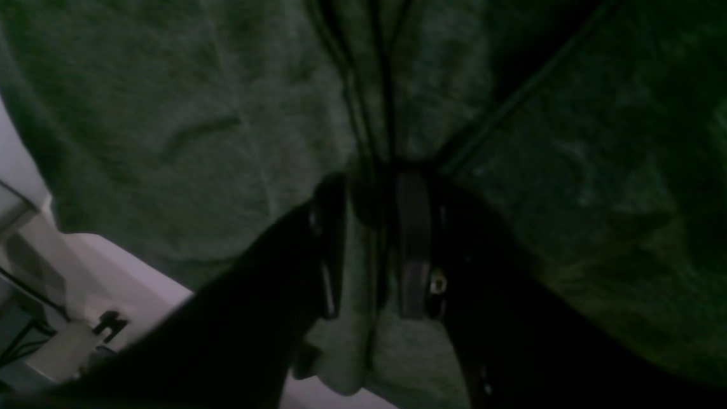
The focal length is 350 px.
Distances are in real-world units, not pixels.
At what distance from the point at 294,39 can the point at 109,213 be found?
18.4 centimetres

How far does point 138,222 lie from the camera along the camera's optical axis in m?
0.201

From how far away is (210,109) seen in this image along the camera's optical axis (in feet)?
0.392

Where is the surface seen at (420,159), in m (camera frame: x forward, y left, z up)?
(0.099, -0.017, 0.013)

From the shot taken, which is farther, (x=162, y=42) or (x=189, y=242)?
(x=189, y=242)

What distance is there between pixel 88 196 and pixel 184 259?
0.214ft

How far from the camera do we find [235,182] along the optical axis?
0.455 feet

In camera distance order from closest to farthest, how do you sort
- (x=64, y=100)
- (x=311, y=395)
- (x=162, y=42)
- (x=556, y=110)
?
(x=556, y=110)
(x=162, y=42)
(x=64, y=100)
(x=311, y=395)

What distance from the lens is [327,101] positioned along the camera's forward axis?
9.6 centimetres

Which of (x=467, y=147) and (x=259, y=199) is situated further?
(x=259, y=199)

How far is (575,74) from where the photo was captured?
72 millimetres

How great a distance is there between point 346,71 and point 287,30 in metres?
0.018

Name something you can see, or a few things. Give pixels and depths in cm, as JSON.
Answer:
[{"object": "t-shirt", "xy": [154, 107], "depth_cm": 13.1}]

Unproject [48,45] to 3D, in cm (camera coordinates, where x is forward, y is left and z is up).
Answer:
(13.2, 11.7, 5.9)

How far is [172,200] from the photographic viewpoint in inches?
6.63

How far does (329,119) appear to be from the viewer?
100 mm

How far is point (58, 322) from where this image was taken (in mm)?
642

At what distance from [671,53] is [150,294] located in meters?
0.396
